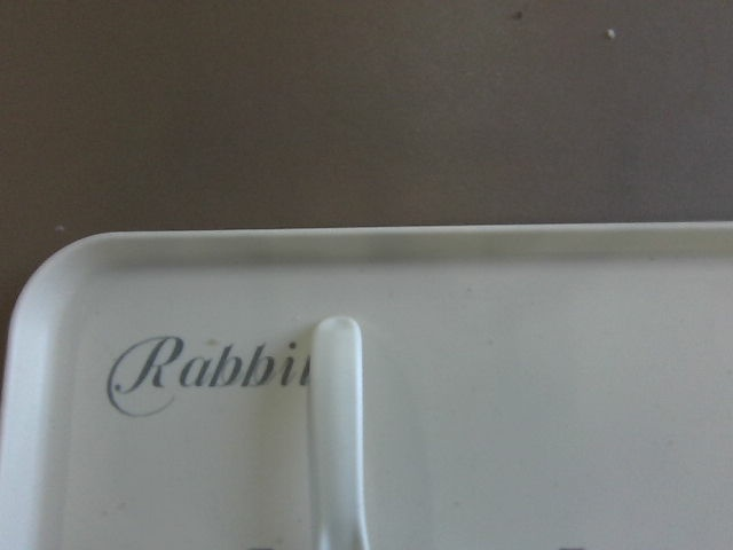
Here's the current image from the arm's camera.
How far from the camera would you say pixel [523, 110] is?
Approximately 0.197 metres.

Camera distance of pixel [285, 91]?
That's 0.201 metres.

Give me the depth of pixel [577, 463].
Roughly 0.169 metres from the viewpoint.

At what distance from the camera does pixel [479, 149] appear?
Around 0.194 metres.

